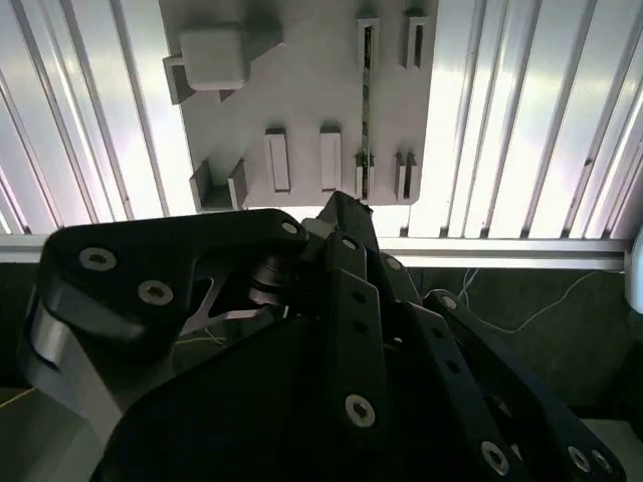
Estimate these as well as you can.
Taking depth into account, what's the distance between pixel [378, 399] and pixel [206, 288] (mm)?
50 mm

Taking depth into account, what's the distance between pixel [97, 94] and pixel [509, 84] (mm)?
350 mm

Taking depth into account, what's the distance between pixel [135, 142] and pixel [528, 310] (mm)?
1566 mm

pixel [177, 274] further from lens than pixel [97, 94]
no

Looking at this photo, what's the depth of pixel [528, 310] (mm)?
1529 mm

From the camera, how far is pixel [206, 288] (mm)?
97 mm

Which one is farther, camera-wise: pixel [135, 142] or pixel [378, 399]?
pixel [135, 142]

